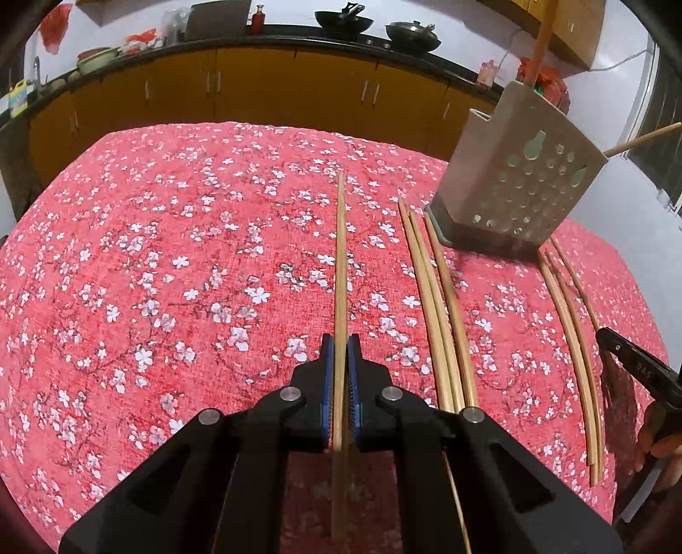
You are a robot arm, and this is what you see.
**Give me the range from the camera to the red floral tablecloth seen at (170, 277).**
About 0.132 m from the camera.

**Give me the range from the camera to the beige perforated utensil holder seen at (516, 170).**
About 0.145 m from the camera.

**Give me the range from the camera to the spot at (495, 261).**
About 0.206 m from the camera.

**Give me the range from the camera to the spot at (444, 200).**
About 0.201 m from the camera.

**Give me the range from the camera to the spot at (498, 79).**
About 1.272 m from the camera.

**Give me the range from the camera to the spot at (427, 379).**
About 0.128 m from the camera.

